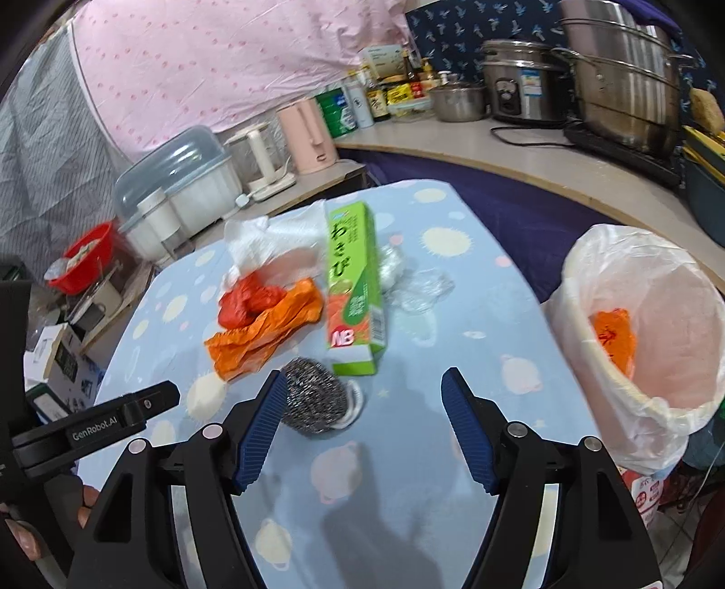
what's the real distance the paper towels @ [268, 238] to the green wasabi box @ [356, 285]
(Unit: centimeters) Answer in a sentence. I get 12.0 cm.
Which has the larger distance to the camera, the green wasabi box @ [356, 285] or the paper towels @ [268, 238]? Answer in a sentence. That's the paper towels.
What's the spatial distance between the steel wool scrubber @ [313, 403] and the orange bag @ [263, 333]? (Unit: centimeters) Tell me briefly. approx 12.0 cm
From the lined trash bin @ [589, 253], how far is the surface at [266, 99]? (Unit: centimeters) Tell me briefly. 103.7 cm or so.
